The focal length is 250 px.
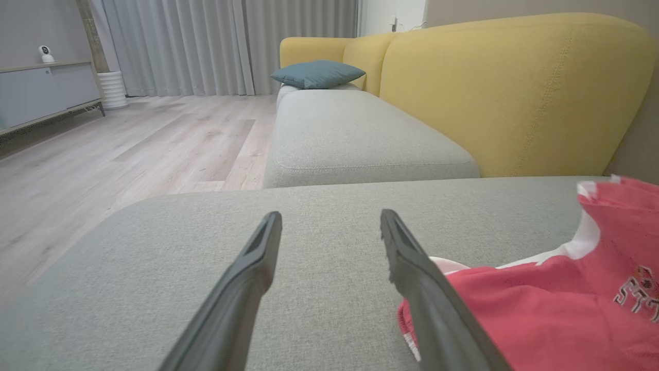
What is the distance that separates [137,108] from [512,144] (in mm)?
3359

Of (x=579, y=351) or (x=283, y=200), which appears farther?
(x=283, y=200)

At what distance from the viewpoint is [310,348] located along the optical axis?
19.0 centimetres

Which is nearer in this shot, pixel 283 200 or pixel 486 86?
pixel 283 200

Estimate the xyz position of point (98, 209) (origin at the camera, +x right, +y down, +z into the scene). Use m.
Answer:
(-0.956, 0.054, 1.003)

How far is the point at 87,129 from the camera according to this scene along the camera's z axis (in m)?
1.97

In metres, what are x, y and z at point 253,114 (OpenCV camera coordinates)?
(-0.749, -0.803, 2.455)

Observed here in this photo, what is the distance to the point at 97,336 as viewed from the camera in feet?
0.65

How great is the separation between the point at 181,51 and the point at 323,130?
343.9 cm

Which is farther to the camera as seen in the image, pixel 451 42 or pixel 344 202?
pixel 451 42

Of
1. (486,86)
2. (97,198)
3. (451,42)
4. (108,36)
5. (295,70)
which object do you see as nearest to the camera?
(486,86)

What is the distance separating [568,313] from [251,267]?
0.22m

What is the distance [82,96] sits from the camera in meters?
2.09

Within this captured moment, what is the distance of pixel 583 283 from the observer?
0.19 m

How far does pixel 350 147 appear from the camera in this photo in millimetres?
641

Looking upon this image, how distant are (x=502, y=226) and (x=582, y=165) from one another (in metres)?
0.52

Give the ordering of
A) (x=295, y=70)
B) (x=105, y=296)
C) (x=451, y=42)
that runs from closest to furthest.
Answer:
(x=105, y=296) → (x=451, y=42) → (x=295, y=70)

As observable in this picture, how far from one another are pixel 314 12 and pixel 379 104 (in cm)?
278.0

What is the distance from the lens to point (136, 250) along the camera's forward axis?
28.8 centimetres

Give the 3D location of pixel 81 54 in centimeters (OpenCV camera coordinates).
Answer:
(-250.9, -143.1, 238.2)

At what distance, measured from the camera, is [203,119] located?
7.415 ft

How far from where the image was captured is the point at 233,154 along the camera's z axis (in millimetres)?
1547

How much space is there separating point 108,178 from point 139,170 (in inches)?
5.49
